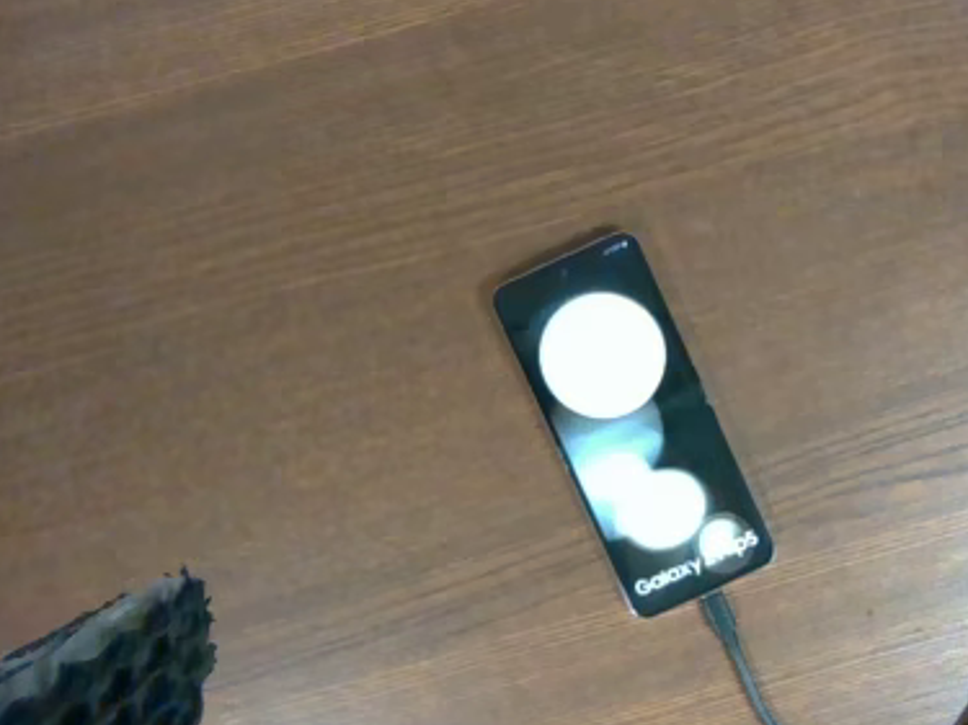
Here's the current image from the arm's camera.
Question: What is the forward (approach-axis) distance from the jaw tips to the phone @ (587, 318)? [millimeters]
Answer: Around 273 millimeters forward.

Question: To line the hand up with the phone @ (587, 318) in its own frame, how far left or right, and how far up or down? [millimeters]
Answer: It's 12 millimeters left and 84 millimeters down.

